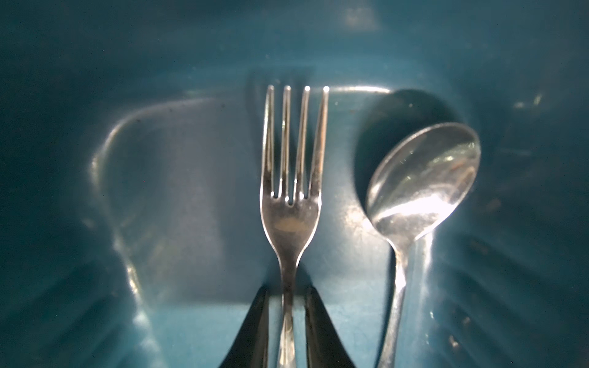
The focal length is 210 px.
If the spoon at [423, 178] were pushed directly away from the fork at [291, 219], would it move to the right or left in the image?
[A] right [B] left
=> A
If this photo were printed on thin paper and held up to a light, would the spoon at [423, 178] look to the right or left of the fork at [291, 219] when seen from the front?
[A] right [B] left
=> A
